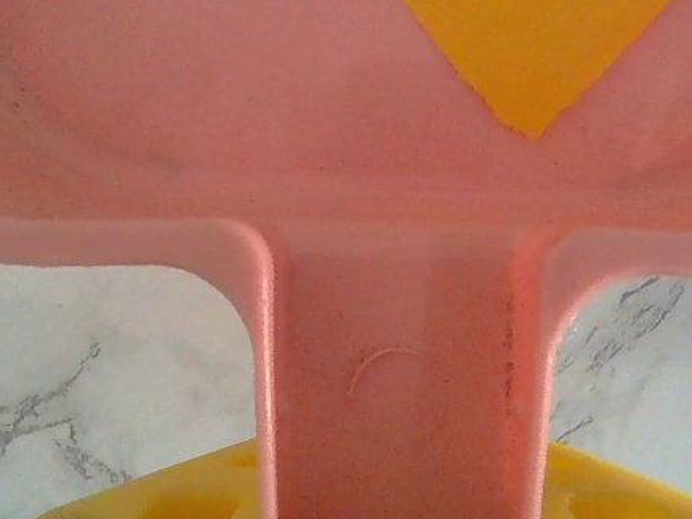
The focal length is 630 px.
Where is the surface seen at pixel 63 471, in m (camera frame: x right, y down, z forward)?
(-0.065, 0.049, 0.148)

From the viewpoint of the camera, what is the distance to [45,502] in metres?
0.15

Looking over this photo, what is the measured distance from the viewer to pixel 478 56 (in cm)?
9.0

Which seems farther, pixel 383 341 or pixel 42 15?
pixel 42 15

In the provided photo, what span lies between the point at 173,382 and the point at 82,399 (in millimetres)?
21

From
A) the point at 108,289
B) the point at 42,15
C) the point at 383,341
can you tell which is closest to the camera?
the point at 383,341

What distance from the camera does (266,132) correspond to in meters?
0.09

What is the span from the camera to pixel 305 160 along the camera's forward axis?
0.09 metres

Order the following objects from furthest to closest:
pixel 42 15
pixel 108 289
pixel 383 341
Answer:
pixel 108 289, pixel 42 15, pixel 383 341

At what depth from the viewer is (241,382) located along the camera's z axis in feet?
0.45

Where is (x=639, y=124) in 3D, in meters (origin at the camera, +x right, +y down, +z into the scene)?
(0.043, -0.020, 0.088)

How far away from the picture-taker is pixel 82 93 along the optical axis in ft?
0.30

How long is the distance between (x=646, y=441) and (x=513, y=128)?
0.09m

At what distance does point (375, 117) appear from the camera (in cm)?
9.1

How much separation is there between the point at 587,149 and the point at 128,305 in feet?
0.31

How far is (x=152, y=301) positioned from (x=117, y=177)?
48mm

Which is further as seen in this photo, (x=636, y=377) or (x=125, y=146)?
(x=636, y=377)

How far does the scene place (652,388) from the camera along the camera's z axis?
0.14 meters

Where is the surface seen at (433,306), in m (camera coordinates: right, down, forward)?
(0.008, 0.004, 0.057)

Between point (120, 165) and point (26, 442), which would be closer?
point (120, 165)

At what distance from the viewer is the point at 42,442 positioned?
5.70 inches

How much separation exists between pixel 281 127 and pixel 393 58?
0.062ft

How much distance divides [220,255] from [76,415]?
0.10 meters
